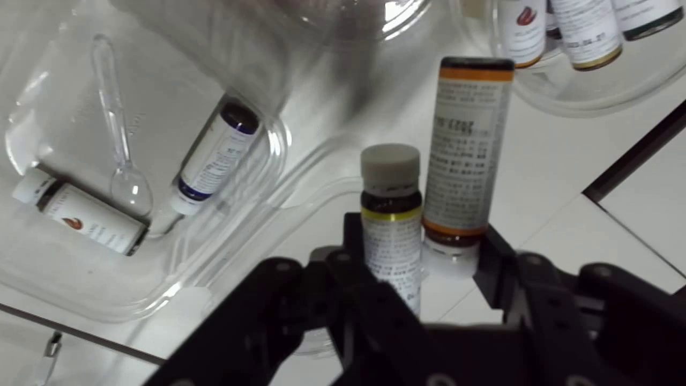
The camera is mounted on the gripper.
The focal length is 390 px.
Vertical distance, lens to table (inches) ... 9.7
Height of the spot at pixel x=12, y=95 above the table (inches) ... 0.0
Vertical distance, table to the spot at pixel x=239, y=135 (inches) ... 0.8
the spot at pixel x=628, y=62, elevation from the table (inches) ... 1.2
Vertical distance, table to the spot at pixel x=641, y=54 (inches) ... 1.0
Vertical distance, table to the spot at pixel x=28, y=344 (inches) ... 0.0
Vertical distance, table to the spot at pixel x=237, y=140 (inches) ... 0.8
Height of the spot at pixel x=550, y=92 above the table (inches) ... 1.1
